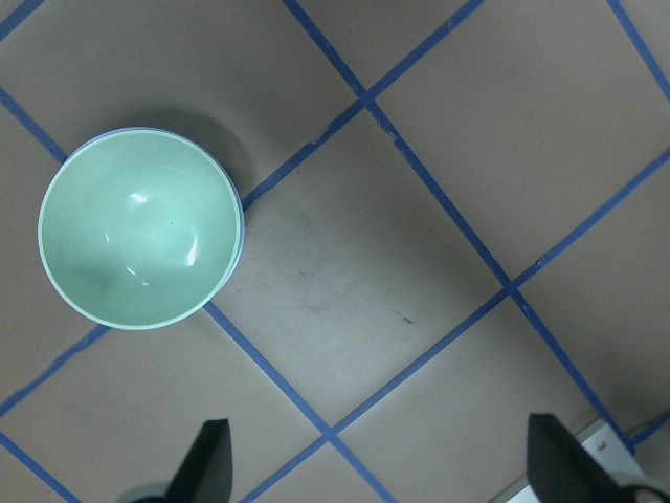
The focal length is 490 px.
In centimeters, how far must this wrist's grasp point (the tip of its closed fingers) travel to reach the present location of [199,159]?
29.7

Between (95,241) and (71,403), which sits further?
(71,403)

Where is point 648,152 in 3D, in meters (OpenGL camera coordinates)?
(0.313, 0.102, -0.487)

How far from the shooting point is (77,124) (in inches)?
16.73

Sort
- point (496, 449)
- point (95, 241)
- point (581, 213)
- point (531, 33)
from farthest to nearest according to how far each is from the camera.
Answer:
point (496, 449), point (581, 213), point (531, 33), point (95, 241)

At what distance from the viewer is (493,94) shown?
45.9 cm

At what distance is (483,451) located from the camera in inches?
20.94

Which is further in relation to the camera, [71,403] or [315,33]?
[71,403]

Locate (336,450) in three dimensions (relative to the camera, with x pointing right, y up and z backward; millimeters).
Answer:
(-1, -207, -511)

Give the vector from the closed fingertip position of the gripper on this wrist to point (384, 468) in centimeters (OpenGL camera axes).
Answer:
(3.8, -17.5, -36.3)

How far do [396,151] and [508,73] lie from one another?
0.419 ft

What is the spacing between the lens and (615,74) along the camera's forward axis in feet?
1.537

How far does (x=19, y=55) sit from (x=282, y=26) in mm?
224

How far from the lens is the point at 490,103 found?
460mm

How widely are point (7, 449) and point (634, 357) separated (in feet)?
2.149

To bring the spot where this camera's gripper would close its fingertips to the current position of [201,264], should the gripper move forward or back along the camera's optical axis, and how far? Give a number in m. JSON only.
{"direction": "forward", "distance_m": 0.278}

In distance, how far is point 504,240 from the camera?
19.24 inches

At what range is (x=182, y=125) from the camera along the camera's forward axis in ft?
1.426

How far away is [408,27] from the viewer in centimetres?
43.9

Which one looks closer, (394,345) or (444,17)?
(444,17)

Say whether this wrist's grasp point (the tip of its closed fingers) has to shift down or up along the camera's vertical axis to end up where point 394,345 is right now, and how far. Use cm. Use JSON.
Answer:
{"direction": "down", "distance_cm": 3.6}

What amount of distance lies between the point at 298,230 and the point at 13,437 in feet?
1.132

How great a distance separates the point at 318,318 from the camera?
483 mm

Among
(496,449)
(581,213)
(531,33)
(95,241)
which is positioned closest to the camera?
(95,241)

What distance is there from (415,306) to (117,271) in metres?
0.281

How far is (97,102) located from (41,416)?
11.99 inches

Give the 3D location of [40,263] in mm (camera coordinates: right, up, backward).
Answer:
(-272, -9, -443)
